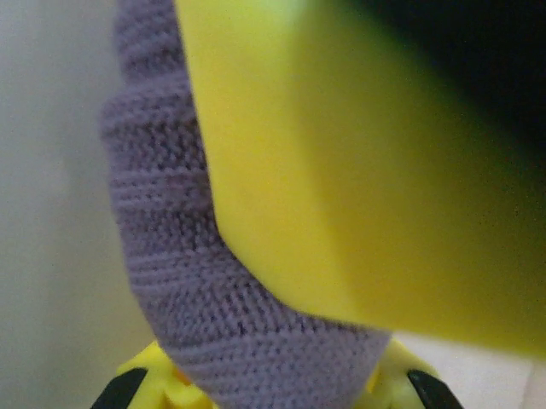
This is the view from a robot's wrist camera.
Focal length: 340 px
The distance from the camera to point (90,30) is 6.1 cm.
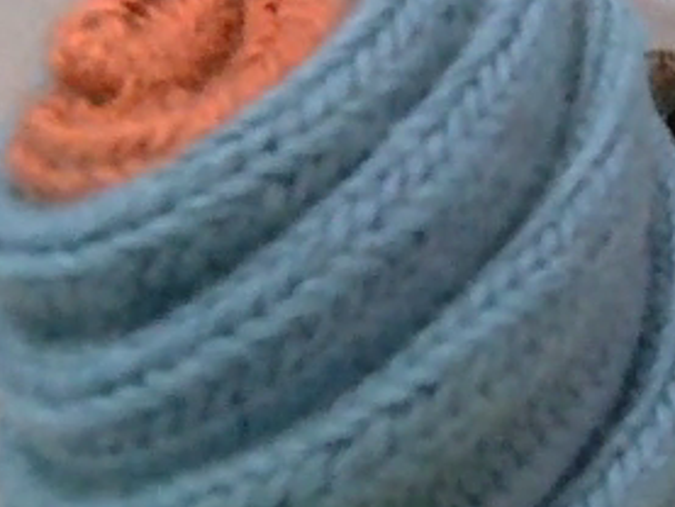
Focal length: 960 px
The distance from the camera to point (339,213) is 4.9 cm.
